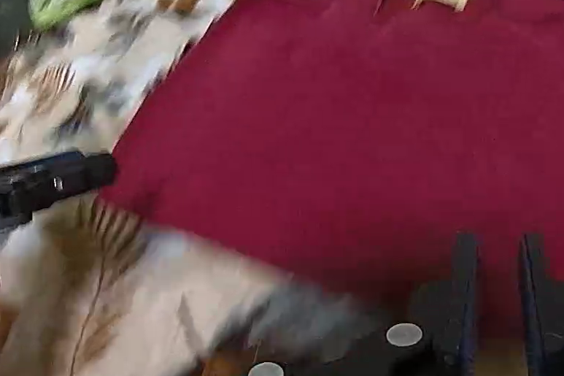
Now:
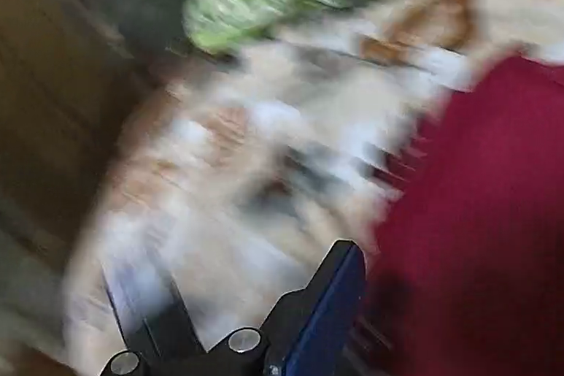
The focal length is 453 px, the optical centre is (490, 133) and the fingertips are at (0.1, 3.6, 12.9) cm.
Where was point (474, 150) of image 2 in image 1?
[224, 58]
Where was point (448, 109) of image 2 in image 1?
[206, 33]
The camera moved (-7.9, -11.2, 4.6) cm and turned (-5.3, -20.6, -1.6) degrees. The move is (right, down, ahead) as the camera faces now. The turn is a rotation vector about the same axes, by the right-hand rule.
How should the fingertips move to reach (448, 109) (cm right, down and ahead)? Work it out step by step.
Same point in image 1: (206, 33)
Lens distortion: too large to triangulate
Depth ≈ 36.8 cm
Right of the camera = (x − centre x) × depth ÷ focal length = (448 − 490) × 36.8 ÷ 453 = -3.4 cm
Down from the camera = (y − centre y) × depth ÷ focal length = (109 − 133) × 36.8 ÷ 453 = -1.9 cm
Offset = (right, down, depth) − fingertips = (-3.4, -1.9, 36.8) − (0.1, 3.6, 12.9) = (-3.5, -5.5, 23.9) cm
Between the fingers? no
